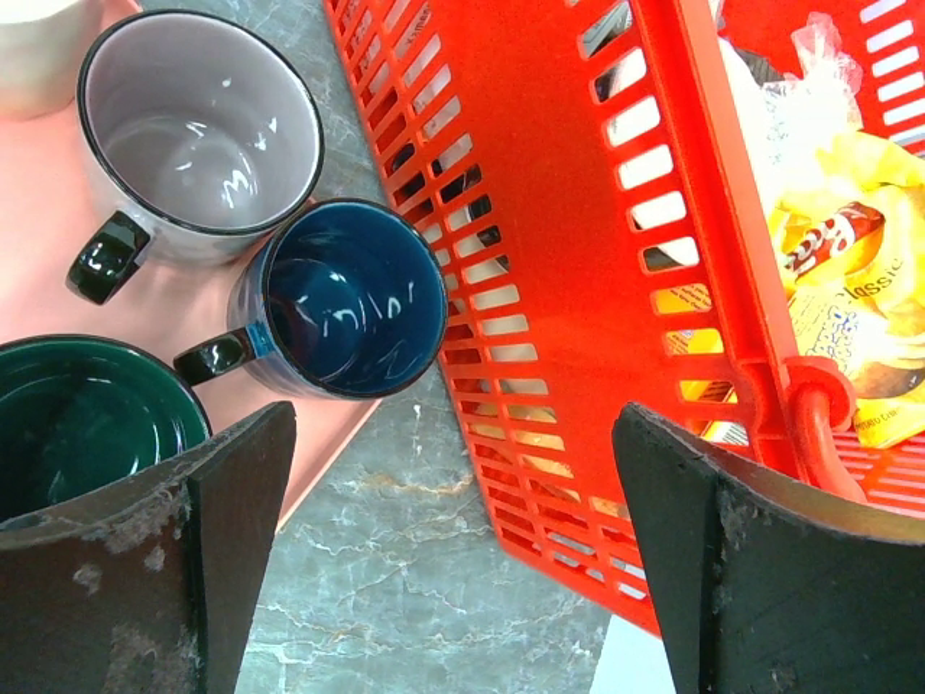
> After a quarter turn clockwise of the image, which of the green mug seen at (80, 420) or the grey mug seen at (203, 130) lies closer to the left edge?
The green mug
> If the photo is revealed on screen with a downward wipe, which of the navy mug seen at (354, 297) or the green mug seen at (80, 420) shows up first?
The navy mug
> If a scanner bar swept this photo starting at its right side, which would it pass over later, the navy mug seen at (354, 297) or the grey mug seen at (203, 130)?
The grey mug
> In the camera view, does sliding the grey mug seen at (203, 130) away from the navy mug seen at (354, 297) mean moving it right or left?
Left
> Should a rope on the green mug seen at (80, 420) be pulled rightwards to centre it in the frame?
Yes
